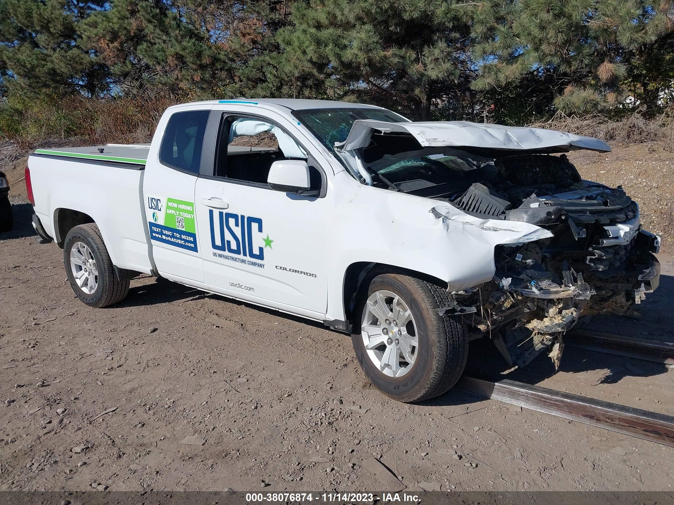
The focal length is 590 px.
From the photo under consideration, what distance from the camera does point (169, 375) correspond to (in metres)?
4.63

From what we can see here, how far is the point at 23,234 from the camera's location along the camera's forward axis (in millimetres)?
10266

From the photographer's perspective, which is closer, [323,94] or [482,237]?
[482,237]

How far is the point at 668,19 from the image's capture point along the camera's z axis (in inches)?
328

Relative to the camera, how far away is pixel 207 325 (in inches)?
224

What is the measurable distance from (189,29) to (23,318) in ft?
33.1

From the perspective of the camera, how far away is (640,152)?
32.3ft

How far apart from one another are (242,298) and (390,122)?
1.91 meters

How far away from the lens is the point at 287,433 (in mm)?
3768

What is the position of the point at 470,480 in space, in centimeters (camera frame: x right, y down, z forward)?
(74, 127, 327)

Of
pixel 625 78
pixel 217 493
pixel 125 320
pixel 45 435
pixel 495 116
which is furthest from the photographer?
pixel 495 116

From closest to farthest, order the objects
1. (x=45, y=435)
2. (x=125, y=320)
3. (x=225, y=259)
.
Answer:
(x=45, y=435) → (x=225, y=259) → (x=125, y=320)

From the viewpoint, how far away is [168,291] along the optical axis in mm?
6836

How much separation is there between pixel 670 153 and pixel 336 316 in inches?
311

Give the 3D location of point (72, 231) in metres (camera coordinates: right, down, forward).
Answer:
(-2.80, -0.22, 6.22)

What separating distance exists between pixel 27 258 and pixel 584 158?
9048 millimetres

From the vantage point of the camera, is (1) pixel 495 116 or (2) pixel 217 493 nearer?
(2) pixel 217 493

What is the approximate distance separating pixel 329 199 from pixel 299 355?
1482 mm

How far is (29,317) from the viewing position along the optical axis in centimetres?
598

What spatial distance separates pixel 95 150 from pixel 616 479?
6065mm

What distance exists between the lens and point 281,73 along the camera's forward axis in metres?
11.8

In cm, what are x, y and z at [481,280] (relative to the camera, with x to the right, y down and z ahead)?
(86, 17, 350)

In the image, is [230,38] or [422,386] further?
[230,38]
